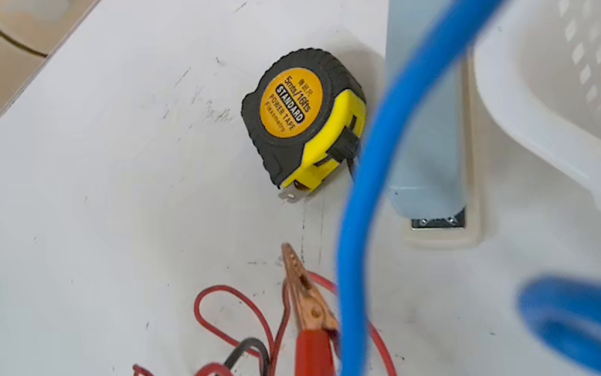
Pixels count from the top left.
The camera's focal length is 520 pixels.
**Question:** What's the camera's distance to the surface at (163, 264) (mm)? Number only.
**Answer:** 344

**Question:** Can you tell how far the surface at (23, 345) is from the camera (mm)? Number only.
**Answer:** 371

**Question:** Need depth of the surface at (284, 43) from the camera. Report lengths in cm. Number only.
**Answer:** 36.1

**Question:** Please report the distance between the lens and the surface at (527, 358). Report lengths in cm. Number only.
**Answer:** 25.2

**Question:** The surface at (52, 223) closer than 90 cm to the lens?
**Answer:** yes

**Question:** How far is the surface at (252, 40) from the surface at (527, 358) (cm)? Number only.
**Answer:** 25.0

